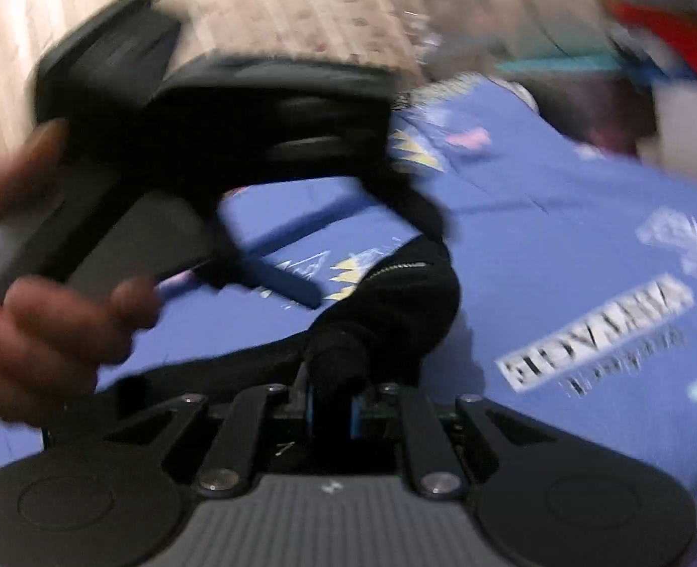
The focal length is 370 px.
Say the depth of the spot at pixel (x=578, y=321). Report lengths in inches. About 8.2 inches from the camera.
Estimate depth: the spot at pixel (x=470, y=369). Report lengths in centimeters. Close to 21.8 centimeters.
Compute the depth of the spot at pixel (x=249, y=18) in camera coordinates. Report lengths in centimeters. I'd say 99.8 centimeters.
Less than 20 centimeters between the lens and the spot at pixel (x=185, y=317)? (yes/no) No.
